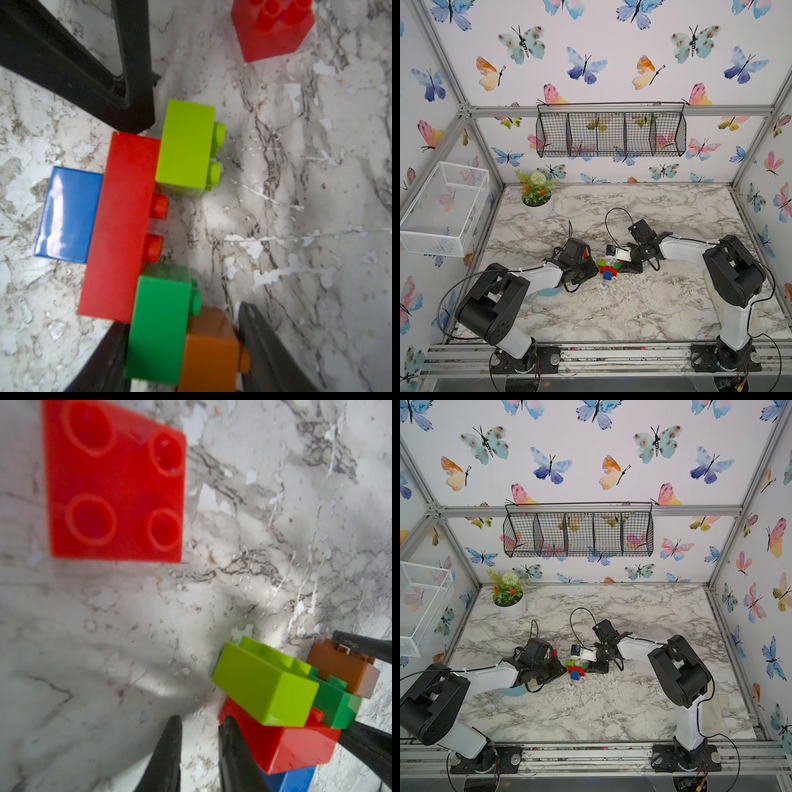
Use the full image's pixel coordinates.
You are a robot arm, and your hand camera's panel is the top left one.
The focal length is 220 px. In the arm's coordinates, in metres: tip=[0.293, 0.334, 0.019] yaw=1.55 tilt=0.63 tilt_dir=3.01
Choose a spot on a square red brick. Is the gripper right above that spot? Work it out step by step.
Square red brick: at (272, 27)
Spot straight below the gripper: (184, 319)
Offset right in the image ≈ 0.041 m
Offset up in the image ≈ 0.128 m
Image right, in the arm's axes = (cos(yaw), sin(yaw)) = (cos(1.55), sin(1.55)) = (0.021, 1.000)
Image up, in the arm's axes = (-sin(yaw), cos(yaw)) = (-1.000, 0.021)
Move = offset right × image right + offset up × image up = 0.041 × (0.021, 1.000) + 0.128 × (-1.000, 0.021) = (-0.127, 0.044) m
Target = tip + move = (0.293, 0.334) + (-0.127, 0.044) = (0.166, 0.378) m
Distance to move = √((-0.127)² + 0.044²) = 0.134 m
Lined up (within 0.02 m)? 0.134 ≥ 0.02, so no
